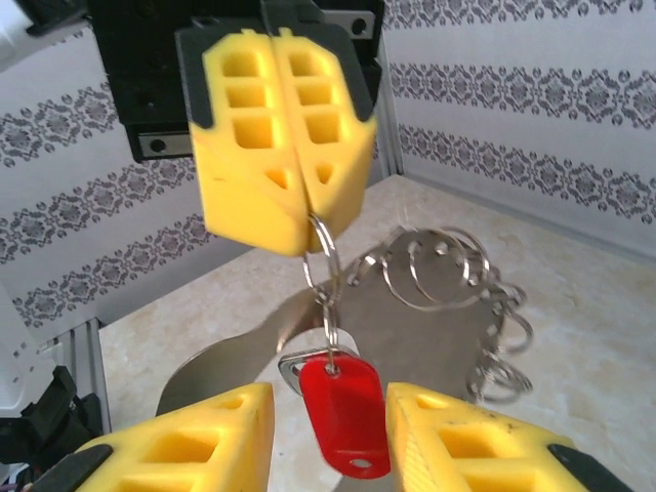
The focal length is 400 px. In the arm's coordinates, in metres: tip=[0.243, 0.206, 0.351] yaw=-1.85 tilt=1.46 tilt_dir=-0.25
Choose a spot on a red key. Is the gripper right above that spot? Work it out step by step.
Red key: pixel (344, 402)
Where the gripper would land: below the image
Gap right in the image ~ -0.001 m
Gap up in the image ~ 0.016 m
Image right, in the arm's axes = (cos(yaw), sin(yaw)) = (cos(-1.85), sin(-1.85)) = (-0.276, -0.961)
Image up, in the arm's axes = (-sin(yaw), cos(yaw)) = (0.961, -0.276)
Move = gap right * image right + gap up * image up = -0.001 * (-0.276, -0.961) + 0.016 * (0.961, -0.276) = (0.016, -0.003) m
Goal = tip + move = (0.243, 0.206) + (0.016, -0.003) = (0.259, 0.203) m
Distance to move = sqrt(0.016**2 + (-0.003)**2) = 0.016 m
Lined up (within 0.02 m)? 0.016 < 0.02, so yes
